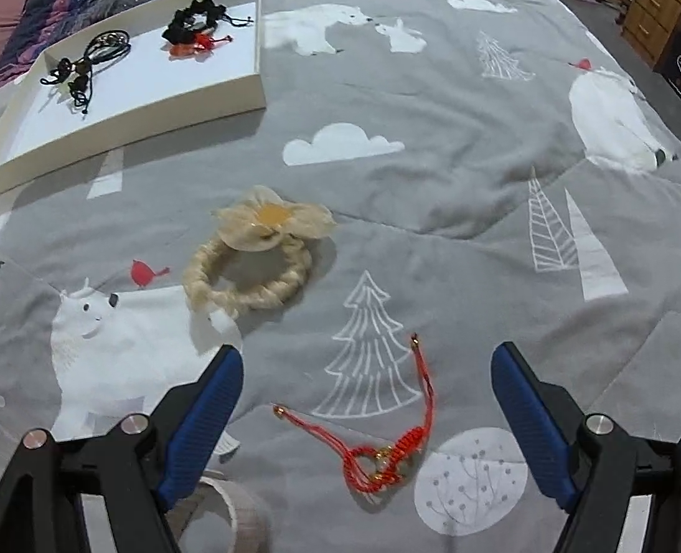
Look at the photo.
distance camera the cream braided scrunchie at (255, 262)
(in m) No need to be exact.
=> 0.22
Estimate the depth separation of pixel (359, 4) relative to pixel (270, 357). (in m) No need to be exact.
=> 0.14
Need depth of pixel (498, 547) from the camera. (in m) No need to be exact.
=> 0.15
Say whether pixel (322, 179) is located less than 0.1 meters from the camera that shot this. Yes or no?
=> no
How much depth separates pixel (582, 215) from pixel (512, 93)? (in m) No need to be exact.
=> 0.05
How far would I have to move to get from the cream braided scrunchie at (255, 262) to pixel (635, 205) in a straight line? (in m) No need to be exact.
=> 0.27
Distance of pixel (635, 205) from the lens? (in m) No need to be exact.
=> 0.21
